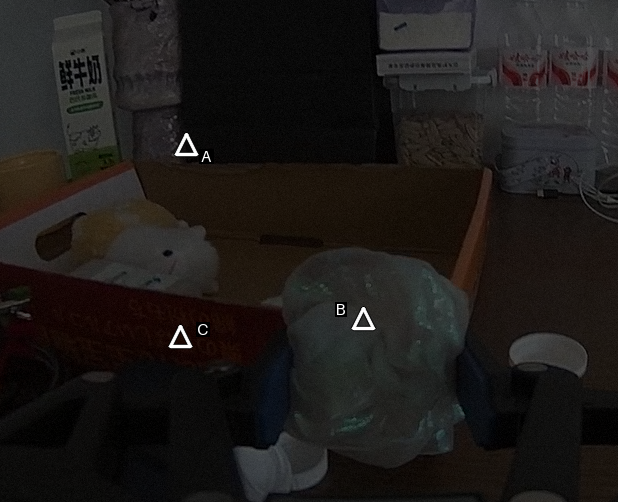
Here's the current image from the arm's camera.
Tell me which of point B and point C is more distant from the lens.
Looks like point C.

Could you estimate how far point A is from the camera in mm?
Looks like 720 mm.

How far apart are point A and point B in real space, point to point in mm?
About 638 mm.

